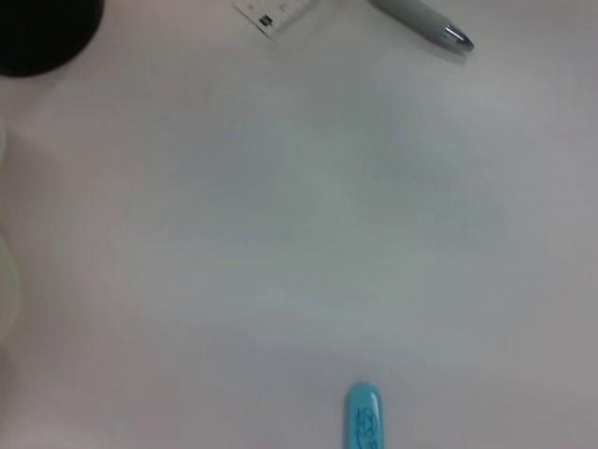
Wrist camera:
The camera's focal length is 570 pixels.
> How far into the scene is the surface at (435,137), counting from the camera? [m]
Looks like 0.28 metres.
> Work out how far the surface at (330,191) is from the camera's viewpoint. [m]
Its depth is about 0.27 metres.
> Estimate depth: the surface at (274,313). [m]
Around 0.26 metres.
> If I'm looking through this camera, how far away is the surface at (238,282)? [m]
About 0.26 metres.
